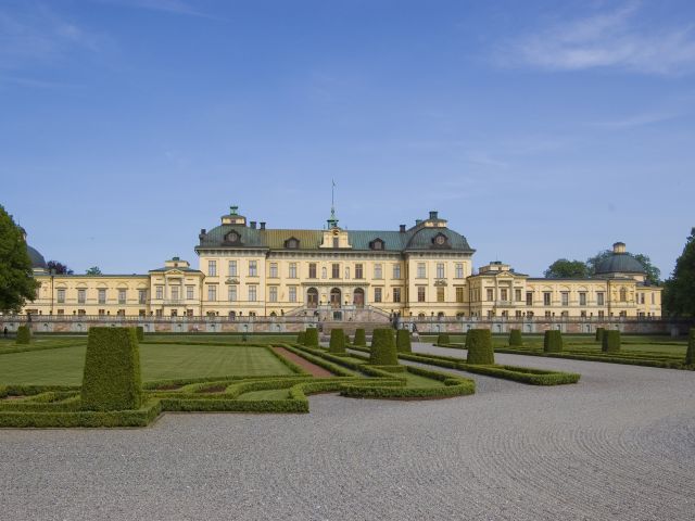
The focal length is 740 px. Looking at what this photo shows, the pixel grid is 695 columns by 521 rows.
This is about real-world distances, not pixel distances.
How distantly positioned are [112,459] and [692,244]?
57706mm

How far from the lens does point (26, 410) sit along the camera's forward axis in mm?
11805

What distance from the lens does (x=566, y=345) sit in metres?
38.9

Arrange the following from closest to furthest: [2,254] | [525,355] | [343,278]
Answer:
[525,355], [2,254], [343,278]

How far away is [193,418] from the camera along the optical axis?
488 inches

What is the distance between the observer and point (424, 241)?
7256 cm

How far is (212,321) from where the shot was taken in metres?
62.8

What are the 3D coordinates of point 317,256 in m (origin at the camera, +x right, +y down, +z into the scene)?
(-2.90, -0.37, 72.12)

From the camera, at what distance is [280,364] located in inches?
1012

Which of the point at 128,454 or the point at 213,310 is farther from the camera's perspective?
the point at 213,310

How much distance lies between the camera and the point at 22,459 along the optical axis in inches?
352

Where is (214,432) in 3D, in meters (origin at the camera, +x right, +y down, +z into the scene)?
(-1.97, 2.55, 10.98)

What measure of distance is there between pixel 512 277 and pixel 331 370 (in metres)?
50.8

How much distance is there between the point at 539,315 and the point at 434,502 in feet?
222

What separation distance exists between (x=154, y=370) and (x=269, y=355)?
10724 mm

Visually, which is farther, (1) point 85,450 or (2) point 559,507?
(1) point 85,450

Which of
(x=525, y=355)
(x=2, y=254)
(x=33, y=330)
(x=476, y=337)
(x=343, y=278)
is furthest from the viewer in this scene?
(x=343, y=278)

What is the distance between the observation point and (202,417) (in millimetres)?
12531

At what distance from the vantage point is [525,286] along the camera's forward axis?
234 feet

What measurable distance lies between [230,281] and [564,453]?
61771 millimetres

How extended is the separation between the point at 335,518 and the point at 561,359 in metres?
25.2

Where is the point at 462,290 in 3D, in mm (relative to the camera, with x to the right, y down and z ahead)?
(11211, 2922, 72625)
